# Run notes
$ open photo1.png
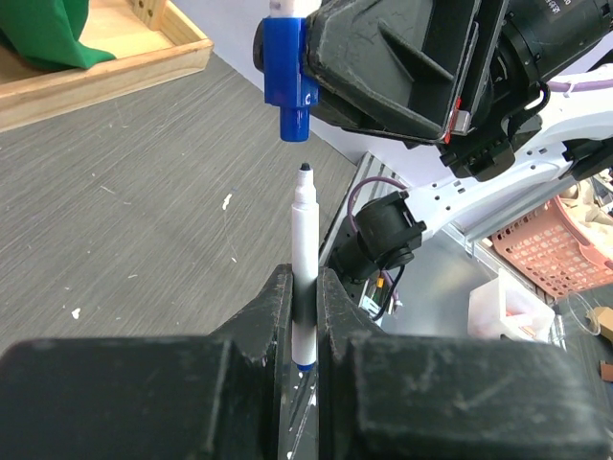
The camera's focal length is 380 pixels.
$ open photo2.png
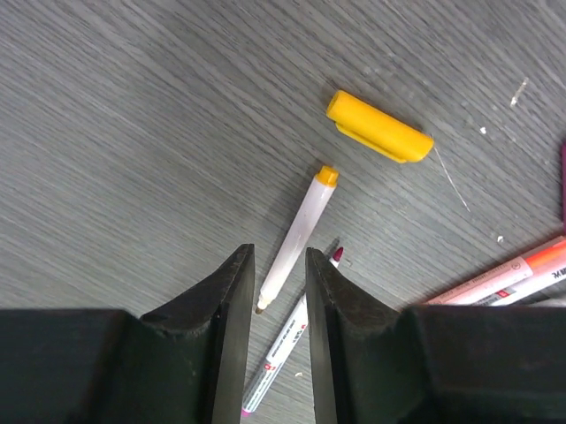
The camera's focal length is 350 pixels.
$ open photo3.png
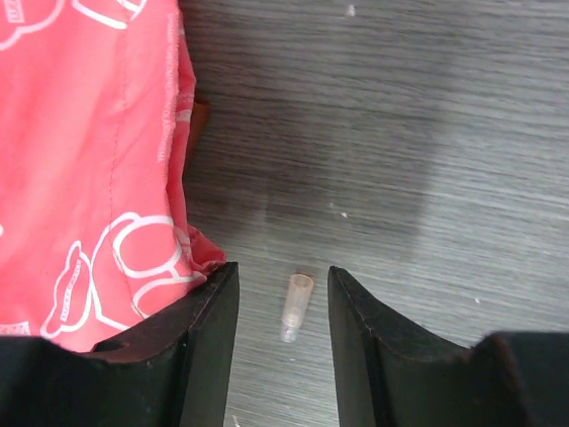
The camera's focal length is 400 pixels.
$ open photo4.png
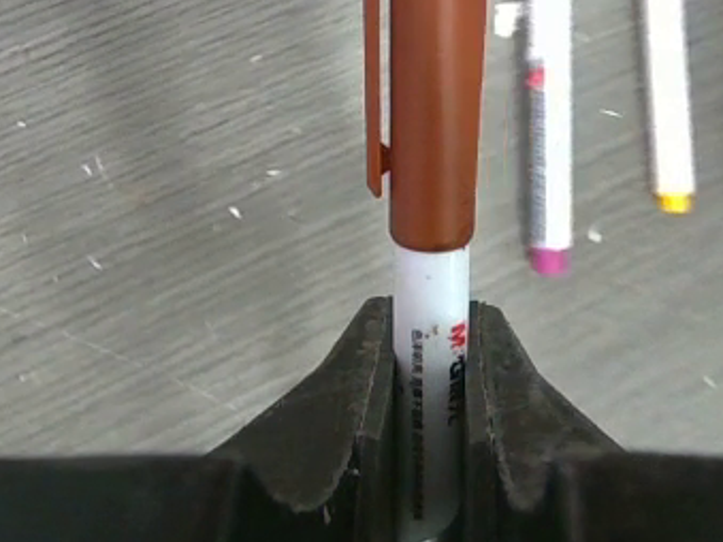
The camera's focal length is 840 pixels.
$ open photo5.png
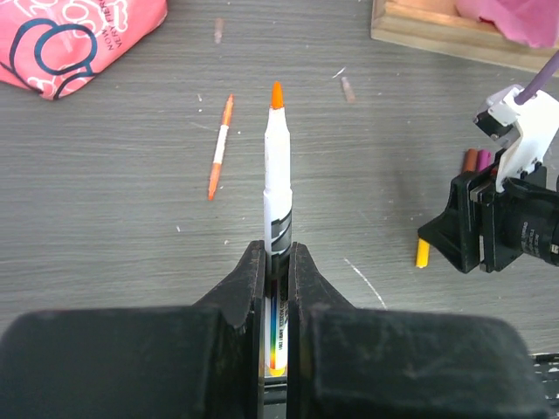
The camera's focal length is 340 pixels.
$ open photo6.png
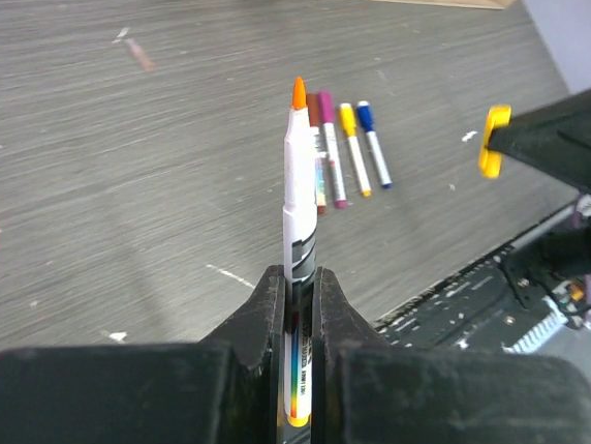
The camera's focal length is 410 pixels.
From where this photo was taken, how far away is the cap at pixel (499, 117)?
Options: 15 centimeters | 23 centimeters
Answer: 23 centimeters
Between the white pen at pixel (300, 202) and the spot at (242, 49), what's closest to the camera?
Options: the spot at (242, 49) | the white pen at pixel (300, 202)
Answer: the white pen at pixel (300, 202)
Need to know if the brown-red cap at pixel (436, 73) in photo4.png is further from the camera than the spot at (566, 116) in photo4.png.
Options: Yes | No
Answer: No
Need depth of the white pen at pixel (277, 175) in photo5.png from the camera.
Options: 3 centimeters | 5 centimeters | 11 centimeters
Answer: 11 centimeters
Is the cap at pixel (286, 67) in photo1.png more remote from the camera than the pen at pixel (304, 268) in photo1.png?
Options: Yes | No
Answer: No
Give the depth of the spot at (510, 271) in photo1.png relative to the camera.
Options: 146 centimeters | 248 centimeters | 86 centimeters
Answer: 86 centimeters
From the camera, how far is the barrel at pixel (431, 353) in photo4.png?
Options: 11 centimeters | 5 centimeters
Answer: 11 centimeters
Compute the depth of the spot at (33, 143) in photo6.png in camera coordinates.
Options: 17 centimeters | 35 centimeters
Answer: 35 centimeters
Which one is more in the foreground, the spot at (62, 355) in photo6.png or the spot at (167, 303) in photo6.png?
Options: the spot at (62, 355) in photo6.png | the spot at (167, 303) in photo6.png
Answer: the spot at (62, 355) in photo6.png
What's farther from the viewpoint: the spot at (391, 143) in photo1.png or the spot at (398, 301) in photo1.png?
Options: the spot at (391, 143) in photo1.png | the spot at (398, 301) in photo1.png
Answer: the spot at (391, 143) in photo1.png
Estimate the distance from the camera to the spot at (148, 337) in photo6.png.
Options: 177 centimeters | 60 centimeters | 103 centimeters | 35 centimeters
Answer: 35 centimeters
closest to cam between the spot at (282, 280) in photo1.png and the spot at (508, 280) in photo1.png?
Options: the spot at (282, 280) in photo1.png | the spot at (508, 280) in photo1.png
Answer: the spot at (282, 280) in photo1.png
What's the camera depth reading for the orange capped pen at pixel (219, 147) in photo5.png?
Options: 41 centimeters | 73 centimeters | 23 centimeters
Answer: 41 centimeters
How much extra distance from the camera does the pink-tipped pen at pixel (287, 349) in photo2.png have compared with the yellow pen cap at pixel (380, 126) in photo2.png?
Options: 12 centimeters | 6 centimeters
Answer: 6 centimeters
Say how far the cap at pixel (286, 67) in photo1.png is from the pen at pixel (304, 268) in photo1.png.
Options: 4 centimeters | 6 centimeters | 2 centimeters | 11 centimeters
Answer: 6 centimeters
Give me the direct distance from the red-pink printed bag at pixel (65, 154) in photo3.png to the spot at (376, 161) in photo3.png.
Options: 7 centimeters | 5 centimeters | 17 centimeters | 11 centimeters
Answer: 11 centimeters
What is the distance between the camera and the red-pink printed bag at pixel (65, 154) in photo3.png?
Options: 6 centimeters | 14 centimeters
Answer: 14 centimeters
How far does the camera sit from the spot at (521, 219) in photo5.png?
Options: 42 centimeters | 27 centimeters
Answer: 27 centimeters
